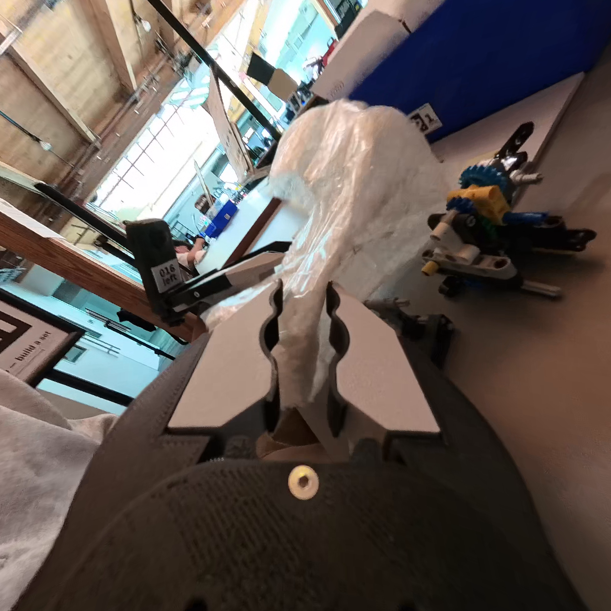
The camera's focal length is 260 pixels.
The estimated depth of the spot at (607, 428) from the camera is 4 inches.
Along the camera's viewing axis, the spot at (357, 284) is 6 inches out.
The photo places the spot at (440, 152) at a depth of 11 inches.
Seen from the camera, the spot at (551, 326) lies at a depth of 5 inches.
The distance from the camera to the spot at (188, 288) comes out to 11 inches.
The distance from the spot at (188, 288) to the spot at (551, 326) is 11 inches.
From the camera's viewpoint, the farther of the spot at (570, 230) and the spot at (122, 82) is the spot at (122, 82).
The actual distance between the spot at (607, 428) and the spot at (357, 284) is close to 4 inches.
